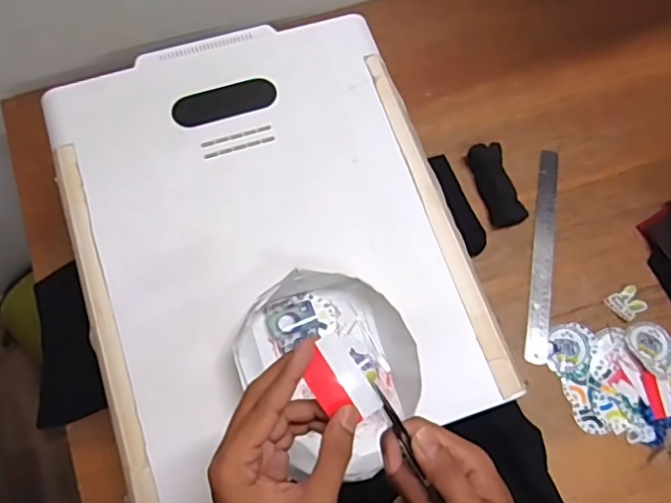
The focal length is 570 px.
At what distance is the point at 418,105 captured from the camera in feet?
2.946

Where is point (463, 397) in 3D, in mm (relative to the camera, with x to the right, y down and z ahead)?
(130, 149, 575)

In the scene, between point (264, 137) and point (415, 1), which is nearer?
point (264, 137)

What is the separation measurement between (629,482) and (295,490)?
552 millimetres

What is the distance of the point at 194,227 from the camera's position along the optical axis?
615mm

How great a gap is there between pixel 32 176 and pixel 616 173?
2.792 ft

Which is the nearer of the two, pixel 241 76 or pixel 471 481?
pixel 471 481

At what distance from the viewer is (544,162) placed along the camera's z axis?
0.861 m

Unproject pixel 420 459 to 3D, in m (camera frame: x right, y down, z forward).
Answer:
(0.055, 0.135, 0.364)

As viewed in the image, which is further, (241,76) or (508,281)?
(508,281)

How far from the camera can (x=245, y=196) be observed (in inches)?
24.98

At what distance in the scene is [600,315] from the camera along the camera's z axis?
0.776 m

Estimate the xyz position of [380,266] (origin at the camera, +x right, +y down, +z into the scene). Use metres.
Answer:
(0.049, 0.016, 0.616)

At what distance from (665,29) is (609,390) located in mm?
615

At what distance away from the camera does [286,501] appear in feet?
1.103

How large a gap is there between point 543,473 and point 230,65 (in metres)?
0.617

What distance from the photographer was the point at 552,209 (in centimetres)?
82.4

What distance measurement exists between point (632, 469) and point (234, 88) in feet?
2.238

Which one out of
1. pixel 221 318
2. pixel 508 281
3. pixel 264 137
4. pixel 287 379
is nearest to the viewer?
pixel 287 379

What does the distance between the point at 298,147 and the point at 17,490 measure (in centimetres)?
126.9

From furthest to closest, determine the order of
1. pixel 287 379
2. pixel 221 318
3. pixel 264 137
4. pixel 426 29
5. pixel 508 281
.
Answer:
pixel 426 29 > pixel 508 281 > pixel 264 137 > pixel 221 318 > pixel 287 379

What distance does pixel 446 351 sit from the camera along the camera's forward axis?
590mm

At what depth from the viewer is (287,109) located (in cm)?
67.6
